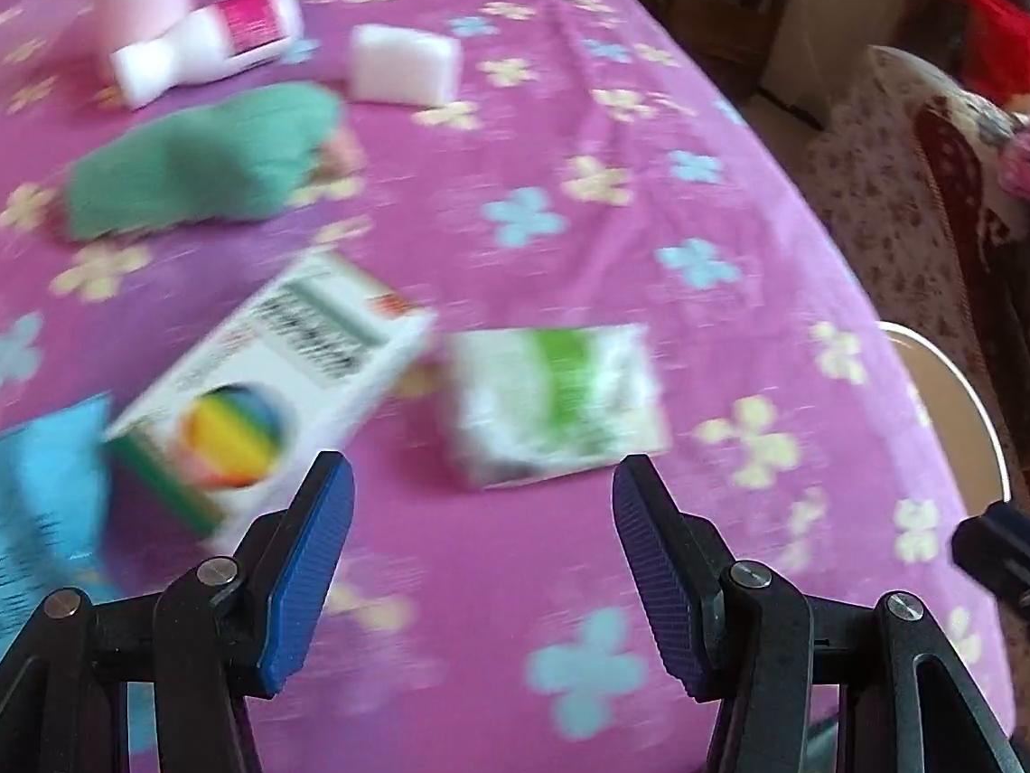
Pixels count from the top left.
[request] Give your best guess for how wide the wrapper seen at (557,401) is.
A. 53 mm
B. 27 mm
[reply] A
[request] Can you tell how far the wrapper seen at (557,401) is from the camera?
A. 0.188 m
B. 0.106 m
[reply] A
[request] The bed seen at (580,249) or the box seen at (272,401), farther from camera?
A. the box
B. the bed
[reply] B
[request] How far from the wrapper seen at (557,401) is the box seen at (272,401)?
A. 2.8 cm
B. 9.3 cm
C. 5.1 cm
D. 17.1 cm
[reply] B
